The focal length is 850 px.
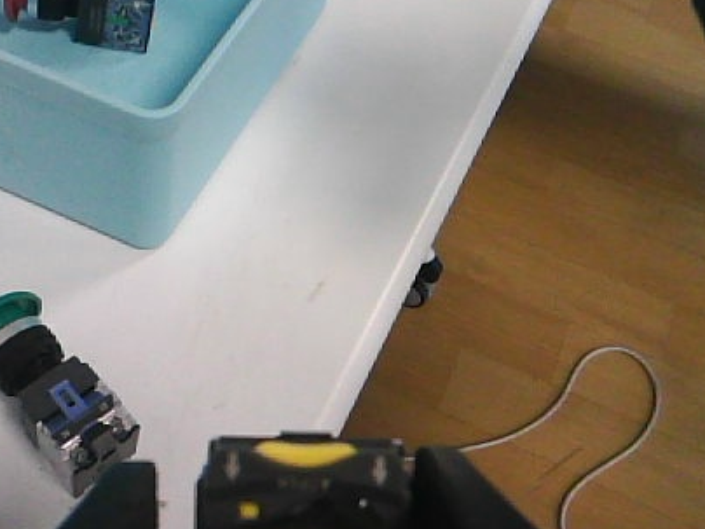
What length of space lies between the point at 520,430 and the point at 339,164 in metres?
0.941

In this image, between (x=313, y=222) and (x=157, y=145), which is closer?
(x=157, y=145)

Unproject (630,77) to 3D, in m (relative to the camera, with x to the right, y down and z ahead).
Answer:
(0.569, -0.383, 1.793)

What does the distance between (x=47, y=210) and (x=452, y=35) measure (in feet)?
0.851

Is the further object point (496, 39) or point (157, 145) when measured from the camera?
point (496, 39)

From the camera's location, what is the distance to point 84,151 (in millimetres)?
352

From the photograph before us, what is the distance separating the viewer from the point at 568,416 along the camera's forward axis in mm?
1330

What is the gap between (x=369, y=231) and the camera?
0.427 m

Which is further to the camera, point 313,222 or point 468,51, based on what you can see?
point 468,51

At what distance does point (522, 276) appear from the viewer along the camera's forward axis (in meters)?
1.458

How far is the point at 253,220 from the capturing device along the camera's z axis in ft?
1.374

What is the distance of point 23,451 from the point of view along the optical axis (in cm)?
33.5

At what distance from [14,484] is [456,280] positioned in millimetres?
1144

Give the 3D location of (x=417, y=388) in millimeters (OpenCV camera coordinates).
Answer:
(98, 187, 1302)

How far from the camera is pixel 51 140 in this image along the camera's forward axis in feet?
1.165

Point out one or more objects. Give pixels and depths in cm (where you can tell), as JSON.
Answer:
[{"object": "cable", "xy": [622, 453]}, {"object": "box", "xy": [11, 103], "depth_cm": 34.6}]

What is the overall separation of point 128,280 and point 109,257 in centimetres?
1.6

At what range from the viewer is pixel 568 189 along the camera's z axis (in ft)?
5.207
